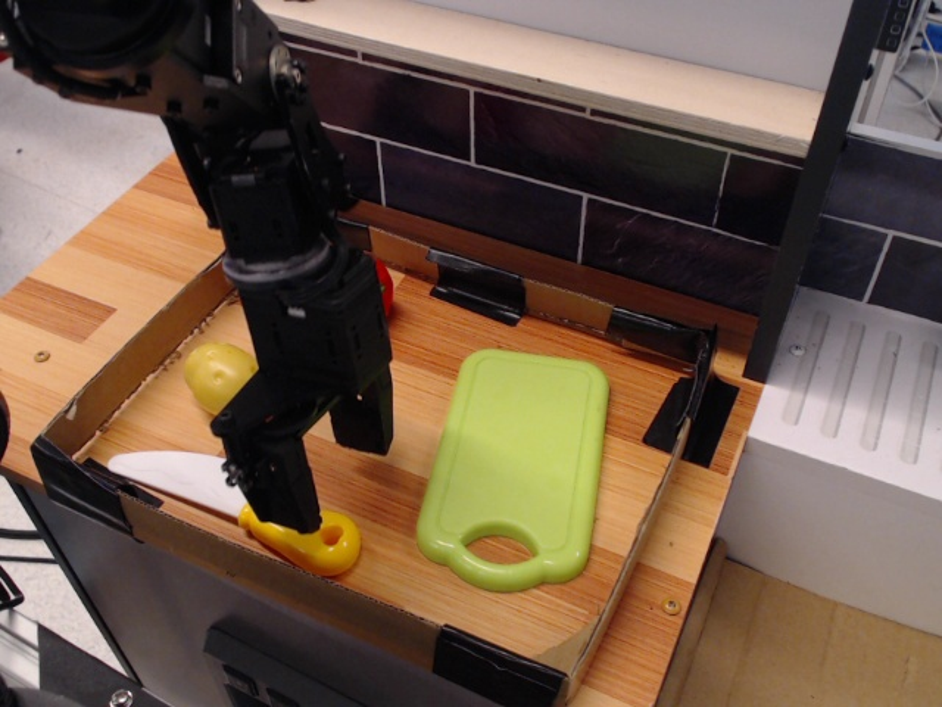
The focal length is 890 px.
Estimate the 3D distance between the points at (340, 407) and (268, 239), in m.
0.11
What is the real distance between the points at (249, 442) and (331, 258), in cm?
7.5
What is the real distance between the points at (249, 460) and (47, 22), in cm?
16.5
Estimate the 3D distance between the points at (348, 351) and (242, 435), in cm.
5.1
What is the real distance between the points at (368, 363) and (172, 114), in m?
0.11
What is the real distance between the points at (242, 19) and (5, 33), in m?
0.07
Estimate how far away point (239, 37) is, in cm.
27.1
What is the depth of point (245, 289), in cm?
32.8
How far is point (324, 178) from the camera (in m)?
0.32
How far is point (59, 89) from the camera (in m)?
0.26
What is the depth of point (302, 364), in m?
0.34
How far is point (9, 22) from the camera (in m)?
0.23
